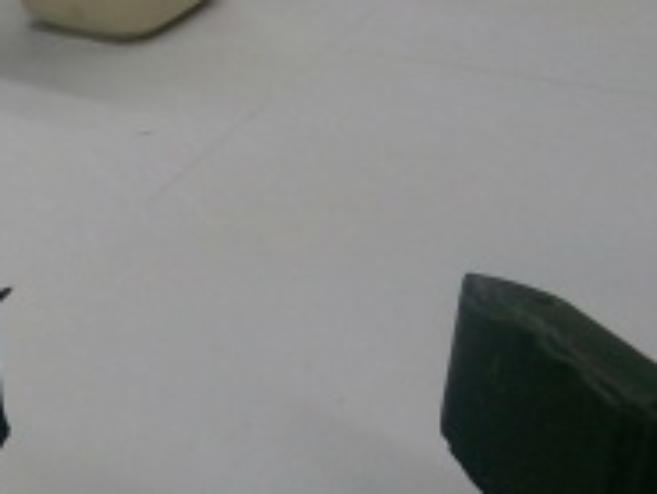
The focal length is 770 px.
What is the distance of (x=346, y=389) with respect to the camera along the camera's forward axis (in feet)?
0.58

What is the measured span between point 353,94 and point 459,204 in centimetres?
7.9

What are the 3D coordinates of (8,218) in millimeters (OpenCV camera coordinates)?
(-99, -9, 228)

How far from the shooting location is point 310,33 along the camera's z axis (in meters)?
0.34

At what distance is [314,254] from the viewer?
0.716 feet

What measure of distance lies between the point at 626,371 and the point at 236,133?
8.12 inches

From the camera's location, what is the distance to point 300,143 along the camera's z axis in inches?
10.51

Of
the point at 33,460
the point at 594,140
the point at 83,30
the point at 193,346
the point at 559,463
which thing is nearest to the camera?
the point at 559,463

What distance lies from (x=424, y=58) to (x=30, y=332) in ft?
0.66

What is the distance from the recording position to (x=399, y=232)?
0.23 meters

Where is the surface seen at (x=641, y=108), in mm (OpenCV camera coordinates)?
(101, -45, 289)

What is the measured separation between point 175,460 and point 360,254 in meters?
0.09

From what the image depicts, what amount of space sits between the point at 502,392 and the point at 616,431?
1.8 cm

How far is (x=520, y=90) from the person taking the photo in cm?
30.0

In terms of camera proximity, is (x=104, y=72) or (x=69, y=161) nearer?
(x=69, y=161)

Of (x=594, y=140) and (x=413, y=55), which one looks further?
(x=413, y=55)

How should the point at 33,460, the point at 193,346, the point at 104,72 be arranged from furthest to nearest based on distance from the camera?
the point at 104,72
the point at 193,346
the point at 33,460

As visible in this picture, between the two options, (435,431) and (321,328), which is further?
(321,328)

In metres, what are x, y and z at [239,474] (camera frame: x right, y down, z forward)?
(-0.018, 0.047, 0.156)

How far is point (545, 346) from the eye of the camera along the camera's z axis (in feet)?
0.29

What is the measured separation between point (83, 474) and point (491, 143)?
0.17 meters

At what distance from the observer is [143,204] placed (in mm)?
236

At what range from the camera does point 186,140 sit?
0.883 ft
